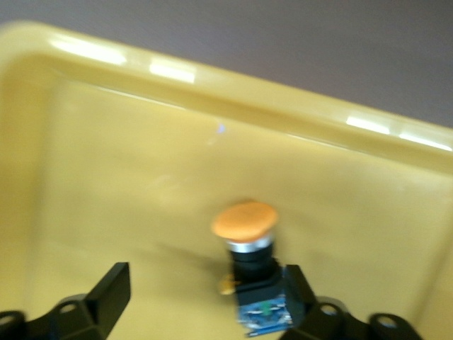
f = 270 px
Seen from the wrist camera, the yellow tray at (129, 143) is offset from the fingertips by 5 cm left.
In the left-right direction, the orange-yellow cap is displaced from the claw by 2 cm right.
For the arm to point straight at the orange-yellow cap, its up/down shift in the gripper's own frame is 3 cm up.
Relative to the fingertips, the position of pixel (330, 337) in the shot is lower.
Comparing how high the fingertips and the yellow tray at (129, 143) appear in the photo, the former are lower.
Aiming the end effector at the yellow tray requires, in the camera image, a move up.
